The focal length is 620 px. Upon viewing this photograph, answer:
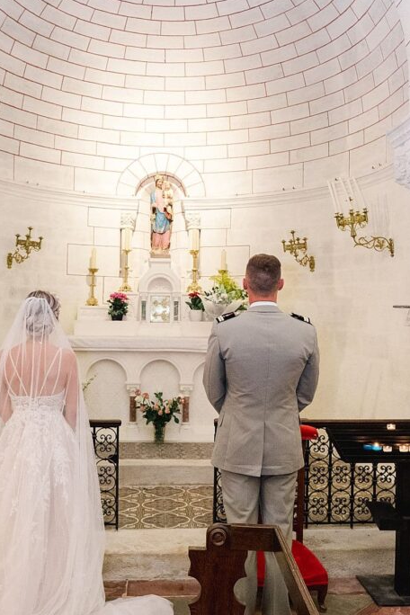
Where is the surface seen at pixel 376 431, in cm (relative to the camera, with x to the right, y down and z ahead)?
(119, 86, 445)

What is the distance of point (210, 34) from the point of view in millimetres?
8332

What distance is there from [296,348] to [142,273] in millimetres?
5913

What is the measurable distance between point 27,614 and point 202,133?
7014 millimetres

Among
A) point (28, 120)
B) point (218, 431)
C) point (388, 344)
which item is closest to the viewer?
point (218, 431)

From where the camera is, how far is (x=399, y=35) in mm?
6316

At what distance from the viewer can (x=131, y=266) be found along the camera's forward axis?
8912 millimetres

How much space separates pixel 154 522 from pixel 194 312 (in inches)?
128

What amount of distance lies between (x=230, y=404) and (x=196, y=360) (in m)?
3.78

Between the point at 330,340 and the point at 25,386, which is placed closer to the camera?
the point at 25,386

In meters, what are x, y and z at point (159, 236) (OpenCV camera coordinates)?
(-0.65, -1.02, 8.83)

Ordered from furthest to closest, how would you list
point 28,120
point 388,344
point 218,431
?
point 28,120, point 388,344, point 218,431

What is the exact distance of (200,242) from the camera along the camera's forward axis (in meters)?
8.88

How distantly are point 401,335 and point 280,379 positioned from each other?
3510mm

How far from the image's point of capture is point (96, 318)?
26.2 feet

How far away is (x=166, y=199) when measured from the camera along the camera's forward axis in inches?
345

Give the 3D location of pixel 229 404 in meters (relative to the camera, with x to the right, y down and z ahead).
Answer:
(0.13, 0.53, 3.45)

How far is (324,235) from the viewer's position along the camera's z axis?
8.01 metres

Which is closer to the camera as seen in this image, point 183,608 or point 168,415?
point 183,608

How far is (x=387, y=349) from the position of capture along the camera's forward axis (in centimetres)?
677

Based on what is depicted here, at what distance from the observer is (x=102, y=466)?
5857mm

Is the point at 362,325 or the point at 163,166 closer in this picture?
the point at 362,325

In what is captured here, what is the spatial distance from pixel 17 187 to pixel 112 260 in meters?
1.72
